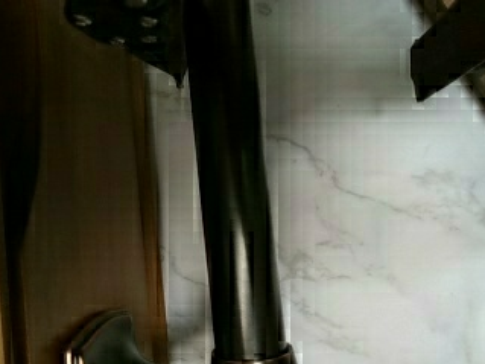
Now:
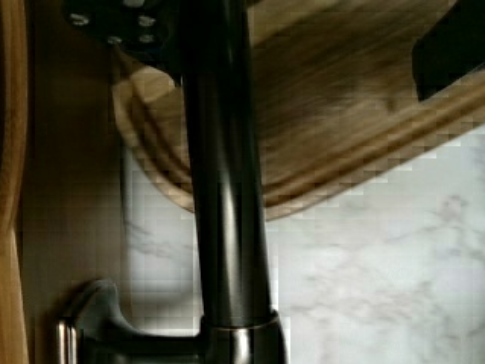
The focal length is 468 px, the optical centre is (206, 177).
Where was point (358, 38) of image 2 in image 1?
out of view
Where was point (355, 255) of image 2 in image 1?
out of view
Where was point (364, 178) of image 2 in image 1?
out of view
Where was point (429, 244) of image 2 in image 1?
out of view
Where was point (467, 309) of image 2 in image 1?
out of view
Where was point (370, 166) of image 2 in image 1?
out of view
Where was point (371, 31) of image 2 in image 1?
out of view
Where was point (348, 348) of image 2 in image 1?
out of view
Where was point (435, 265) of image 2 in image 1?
out of view
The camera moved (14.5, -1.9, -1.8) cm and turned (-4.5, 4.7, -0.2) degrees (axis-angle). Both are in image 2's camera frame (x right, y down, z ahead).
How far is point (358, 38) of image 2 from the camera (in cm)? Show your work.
Match in image 1: out of view, so can't triangulate
Depth by eye: about 19.9 cm
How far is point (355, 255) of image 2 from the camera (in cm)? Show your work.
Match in image 1: out of view, so can't triangulate
Depth by eye: about 21.7 cm
